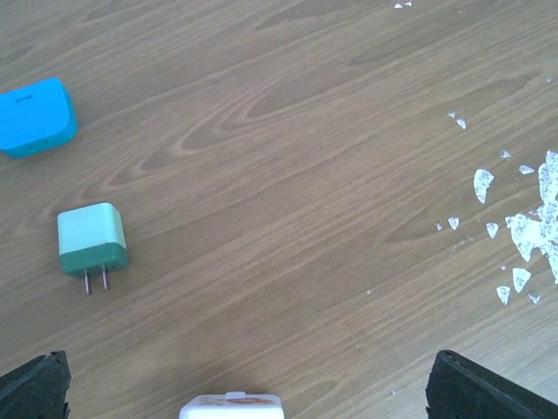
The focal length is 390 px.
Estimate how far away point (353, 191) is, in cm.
29.0
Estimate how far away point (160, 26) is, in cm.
34.2
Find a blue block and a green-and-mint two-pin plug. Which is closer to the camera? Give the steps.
Blue block: pixel (31, 120), depth ≈ 30.2 cm
Green-and-mint two-pin plug: pixel (92, 244), depth ≈ 26.1 cm
Comparison: 26.1 < 30.2
Closer: green-and-mint two-pin plug
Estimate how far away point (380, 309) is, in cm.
26.6
